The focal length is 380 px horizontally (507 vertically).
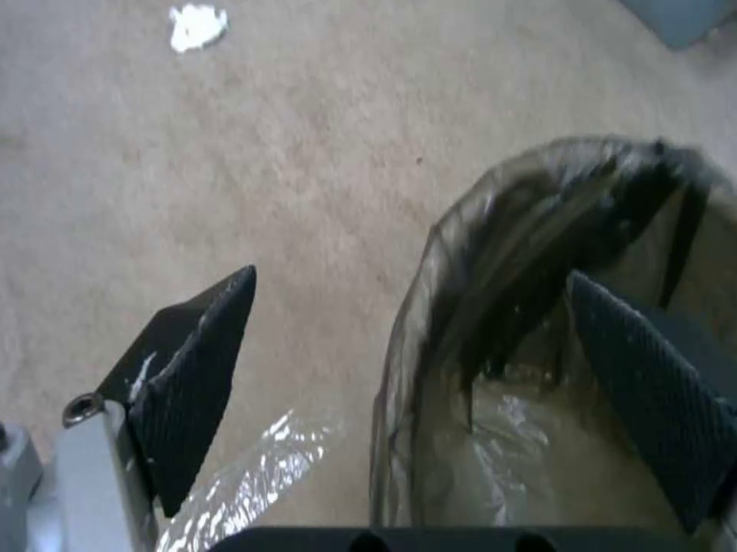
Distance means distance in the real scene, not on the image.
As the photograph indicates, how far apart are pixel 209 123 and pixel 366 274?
257mm

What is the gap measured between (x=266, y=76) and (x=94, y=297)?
30.6 cm

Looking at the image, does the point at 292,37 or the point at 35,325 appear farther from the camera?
the point at 292,37

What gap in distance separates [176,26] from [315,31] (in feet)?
0.66

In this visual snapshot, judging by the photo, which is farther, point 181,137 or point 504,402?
point 181,137

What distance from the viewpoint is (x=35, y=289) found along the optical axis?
1.262ft

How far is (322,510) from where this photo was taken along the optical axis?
33.8 cm

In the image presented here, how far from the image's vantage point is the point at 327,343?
0.40 m

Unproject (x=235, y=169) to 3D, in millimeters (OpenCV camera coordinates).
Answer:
(-166, -107, 468)

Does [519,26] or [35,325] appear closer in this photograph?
[35,325]

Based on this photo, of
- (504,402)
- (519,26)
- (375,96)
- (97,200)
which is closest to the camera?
(504,402)

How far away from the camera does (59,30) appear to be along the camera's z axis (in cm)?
52.0

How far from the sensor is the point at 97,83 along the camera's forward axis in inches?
19.40

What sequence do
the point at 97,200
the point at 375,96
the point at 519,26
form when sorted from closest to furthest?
the point at 97,200, the point at 375,96, the point at 519,26

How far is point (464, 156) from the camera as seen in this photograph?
0.52 meters

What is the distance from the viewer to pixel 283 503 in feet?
1.11

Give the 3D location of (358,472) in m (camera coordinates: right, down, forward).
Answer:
(-0.010, 0.134, 0.357)

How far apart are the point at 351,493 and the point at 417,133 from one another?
1.183ft

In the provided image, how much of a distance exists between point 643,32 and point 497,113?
0.35 metres

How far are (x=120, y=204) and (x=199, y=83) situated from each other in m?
0.17

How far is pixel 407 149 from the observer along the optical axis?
51.3cm

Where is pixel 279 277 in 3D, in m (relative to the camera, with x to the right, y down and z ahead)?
(-0.100, -0.006, 0.421)

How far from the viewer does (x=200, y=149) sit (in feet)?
1.55
